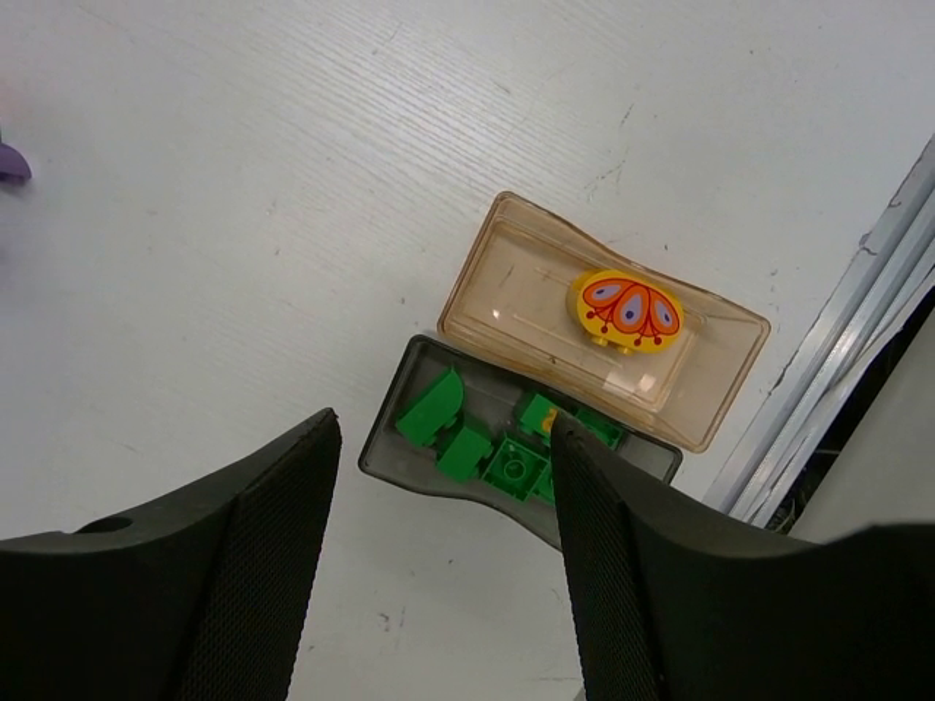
Seen from the wrist camera, should the robot steer its gripper right or left to retreat from the yellow patterned lego at (626,311)? -> Left
To separate the metal rail at (862,308) from the gripper, is it good advice to move the metal rail at (862,308) toward the camera image's left? -> No
After a horizontal mirror of the image, is the metal rail at (862,308) found to the left or right of the yellow patterned lego at (626,311)? -> Left
